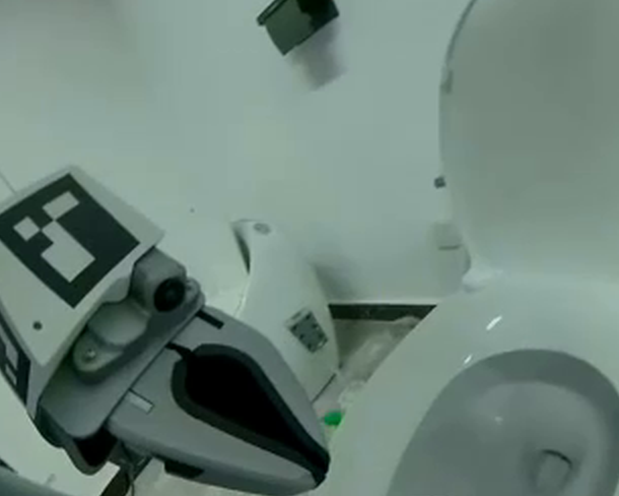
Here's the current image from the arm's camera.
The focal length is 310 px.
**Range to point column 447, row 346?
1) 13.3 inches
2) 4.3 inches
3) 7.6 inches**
1) 13.3 inches

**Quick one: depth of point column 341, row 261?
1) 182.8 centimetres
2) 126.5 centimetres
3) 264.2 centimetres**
2) 126.5 centimetres

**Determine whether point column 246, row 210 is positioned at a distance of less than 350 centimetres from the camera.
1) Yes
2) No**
1) Yes

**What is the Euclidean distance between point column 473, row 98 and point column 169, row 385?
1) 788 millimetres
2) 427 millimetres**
2) 427 millimetres

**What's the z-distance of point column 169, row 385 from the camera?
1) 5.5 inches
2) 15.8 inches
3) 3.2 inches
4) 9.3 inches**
1) 5.5 inches

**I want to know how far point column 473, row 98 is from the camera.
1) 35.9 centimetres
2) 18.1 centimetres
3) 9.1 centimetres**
1) 35.9 centimetres

